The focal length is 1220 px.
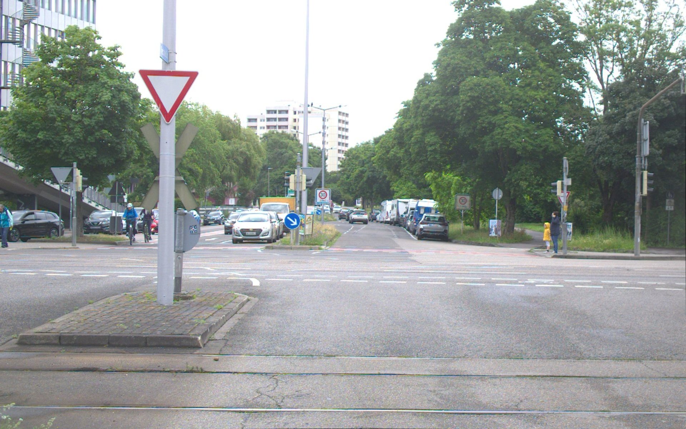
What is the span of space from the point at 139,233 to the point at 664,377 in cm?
4165

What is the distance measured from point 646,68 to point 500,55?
311 inches

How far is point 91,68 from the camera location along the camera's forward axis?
170ft

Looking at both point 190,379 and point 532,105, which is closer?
point 190,379

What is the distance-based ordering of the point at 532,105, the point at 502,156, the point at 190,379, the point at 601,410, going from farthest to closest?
1. the point at 502,156
2. the point at 532,105
3. the point at 190,379
4. the point at 601,410

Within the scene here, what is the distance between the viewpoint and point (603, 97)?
71.3 metres

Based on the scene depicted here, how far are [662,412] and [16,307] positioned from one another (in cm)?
1023

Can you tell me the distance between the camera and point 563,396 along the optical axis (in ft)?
34.3

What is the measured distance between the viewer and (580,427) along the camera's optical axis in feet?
29.5

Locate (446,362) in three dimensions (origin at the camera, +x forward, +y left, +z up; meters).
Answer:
(12.83, -1.10, -1.58)

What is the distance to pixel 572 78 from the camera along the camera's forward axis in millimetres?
65089

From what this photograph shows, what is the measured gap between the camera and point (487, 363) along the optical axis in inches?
505

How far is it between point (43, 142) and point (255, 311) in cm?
3533

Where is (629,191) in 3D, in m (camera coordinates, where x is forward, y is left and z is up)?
(67.23, -15.85, 1.04)

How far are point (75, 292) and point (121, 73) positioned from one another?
107ft

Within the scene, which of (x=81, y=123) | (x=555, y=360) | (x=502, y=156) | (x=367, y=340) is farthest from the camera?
(x=502, y=156)

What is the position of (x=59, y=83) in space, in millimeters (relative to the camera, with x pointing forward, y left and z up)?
(50574, 11637, 5204)

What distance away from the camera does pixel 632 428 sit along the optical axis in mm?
9018

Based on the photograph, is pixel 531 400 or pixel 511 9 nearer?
pixel 531 400

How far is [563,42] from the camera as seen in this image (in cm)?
6630

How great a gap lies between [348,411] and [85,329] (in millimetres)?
5433

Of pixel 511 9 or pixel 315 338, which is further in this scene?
pixel 511 9

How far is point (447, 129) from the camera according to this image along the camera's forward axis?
221 ft
